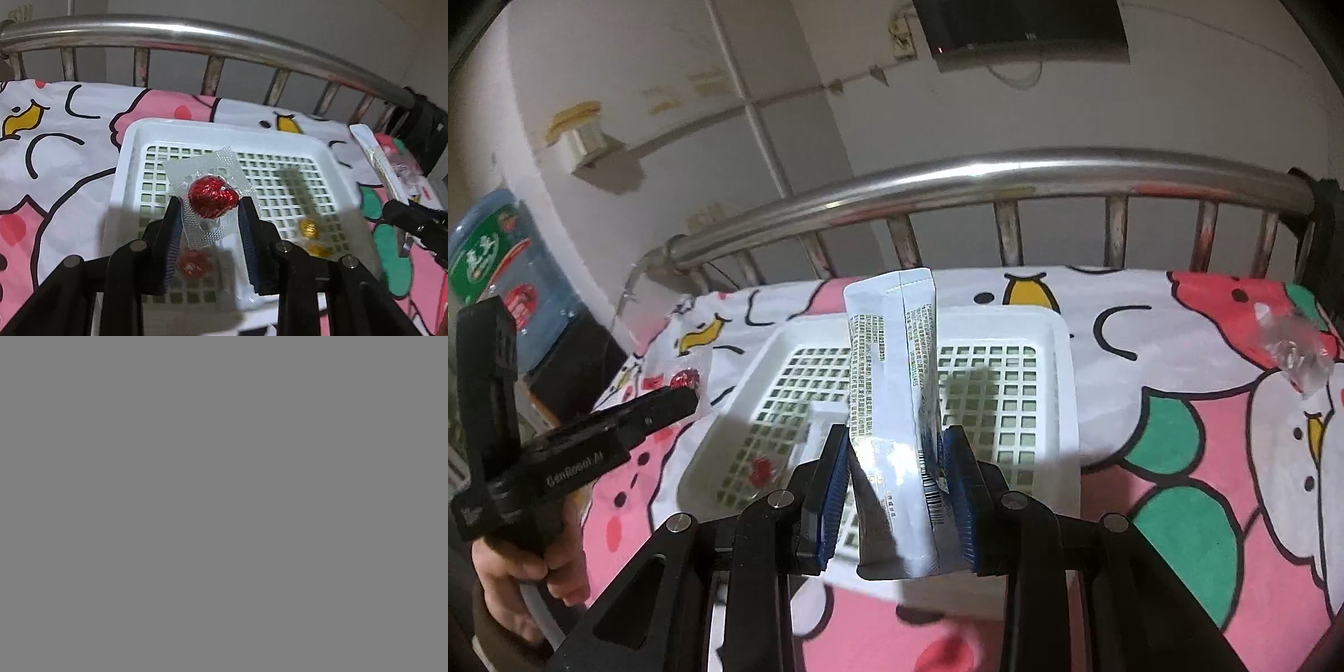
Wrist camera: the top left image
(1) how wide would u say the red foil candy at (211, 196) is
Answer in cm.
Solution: 2.4
